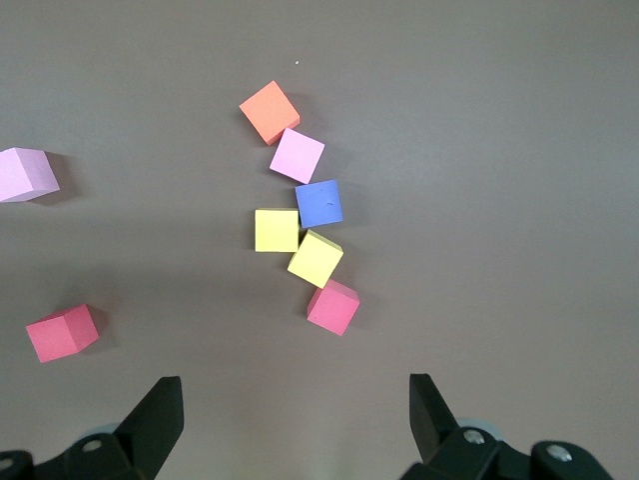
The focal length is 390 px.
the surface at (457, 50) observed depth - 23 in.
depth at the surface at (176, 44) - 22 in.
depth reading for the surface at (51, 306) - 25 in.
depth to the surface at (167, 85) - 23 in.
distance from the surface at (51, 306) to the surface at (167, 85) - 16 in.
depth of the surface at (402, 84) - 23 in.
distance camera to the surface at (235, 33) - 22 in.
